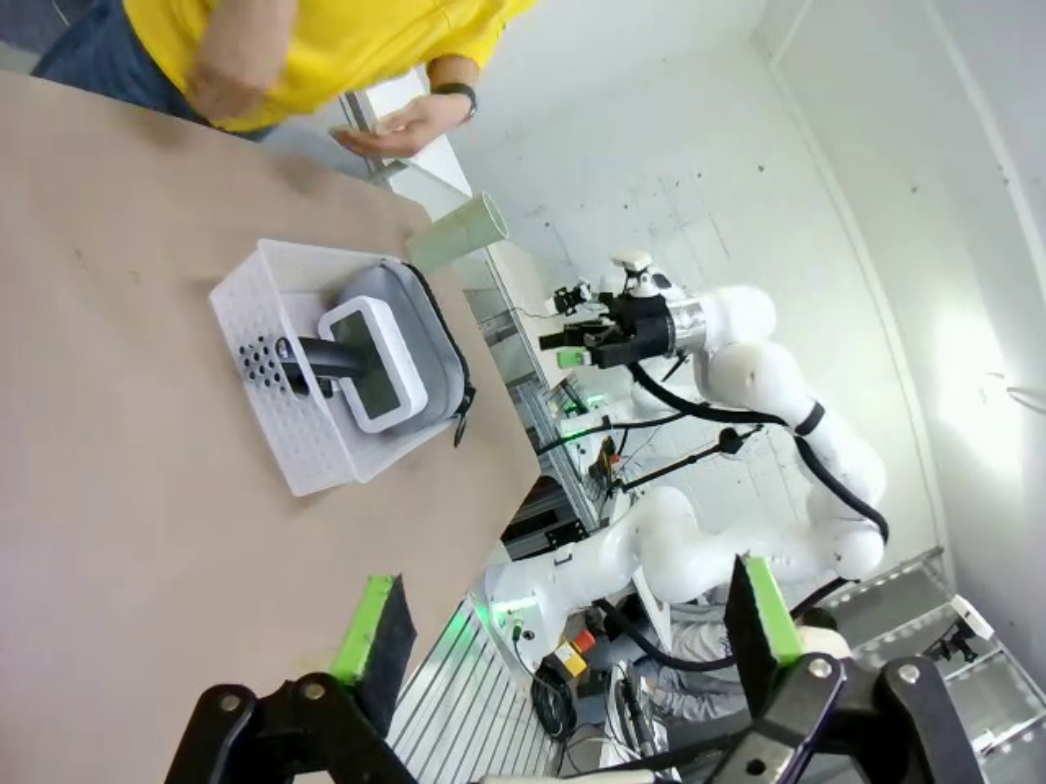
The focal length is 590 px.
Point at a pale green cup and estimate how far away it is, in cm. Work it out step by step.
Position in the image: (458, 232)
Edges: (444, 217), (462, 257)
Size in the image = sqrt((462 - 444)^2 + (257 - 217)^2) = 44 px
Physical size: about 7.4 cm
Distance = focal length * physical size / size in the image = 590 * 7.4 / 44 = 99.2 cm
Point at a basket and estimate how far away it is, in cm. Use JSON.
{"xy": [304, 433], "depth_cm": 46.0}
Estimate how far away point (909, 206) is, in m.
2.368
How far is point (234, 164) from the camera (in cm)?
55.9
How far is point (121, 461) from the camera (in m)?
0.321
